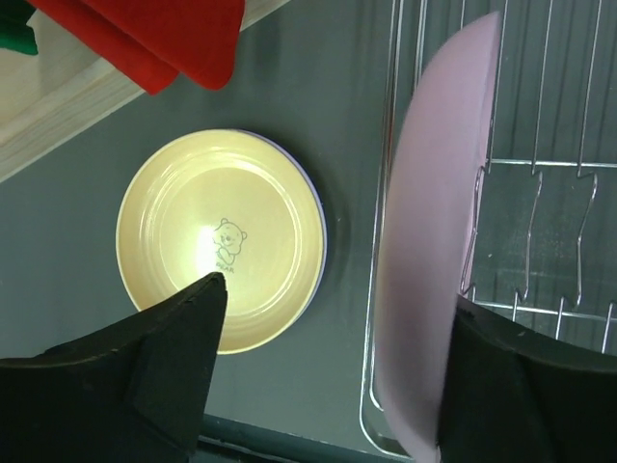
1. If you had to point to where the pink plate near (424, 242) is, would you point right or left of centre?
right
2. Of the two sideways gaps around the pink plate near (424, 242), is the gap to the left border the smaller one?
no
